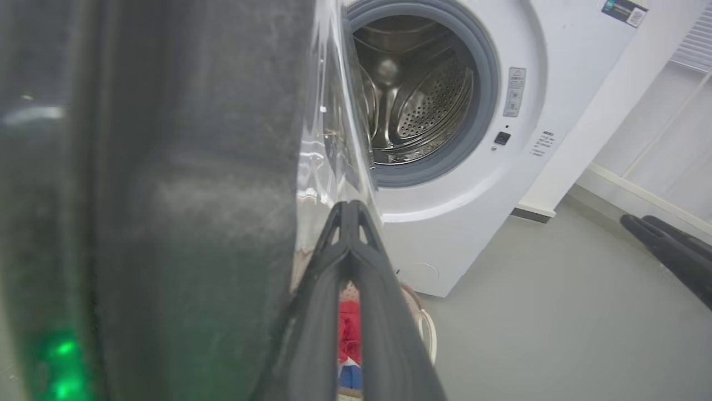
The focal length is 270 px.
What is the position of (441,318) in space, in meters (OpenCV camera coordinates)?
(0.240, 0.342, 0.730)

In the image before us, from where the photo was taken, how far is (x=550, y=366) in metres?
0.69

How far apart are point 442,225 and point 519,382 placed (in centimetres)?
44.1

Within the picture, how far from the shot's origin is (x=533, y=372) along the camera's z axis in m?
0.66

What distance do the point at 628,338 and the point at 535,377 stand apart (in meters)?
0.47

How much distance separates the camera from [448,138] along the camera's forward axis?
0.54 metres

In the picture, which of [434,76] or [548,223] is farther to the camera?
[548,223]

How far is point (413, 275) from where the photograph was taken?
2.316 feet

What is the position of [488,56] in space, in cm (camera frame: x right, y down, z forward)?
(21.7, -21.8, 43.0)

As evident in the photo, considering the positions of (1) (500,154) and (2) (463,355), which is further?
(2) (463,355)

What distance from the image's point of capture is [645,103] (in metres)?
1.26

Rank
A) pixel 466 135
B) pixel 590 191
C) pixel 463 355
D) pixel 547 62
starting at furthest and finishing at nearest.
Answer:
pixel 590 191 > pixel 463 355 > pixel 466 135 > pixel 547 62

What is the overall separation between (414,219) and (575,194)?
1510 millimetres

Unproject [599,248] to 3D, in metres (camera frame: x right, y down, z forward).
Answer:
(1.172, 0.267, 1.245)

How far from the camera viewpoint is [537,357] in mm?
702

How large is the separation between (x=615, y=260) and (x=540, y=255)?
17.90 inches

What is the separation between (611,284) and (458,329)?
815mm

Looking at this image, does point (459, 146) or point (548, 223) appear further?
point (548, 223)

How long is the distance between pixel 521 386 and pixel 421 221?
0.48m

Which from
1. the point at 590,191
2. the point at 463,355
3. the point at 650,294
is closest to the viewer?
the point at 463,355

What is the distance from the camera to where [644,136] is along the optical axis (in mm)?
1309

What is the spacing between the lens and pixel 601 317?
2.869ft

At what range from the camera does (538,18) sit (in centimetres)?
38.3
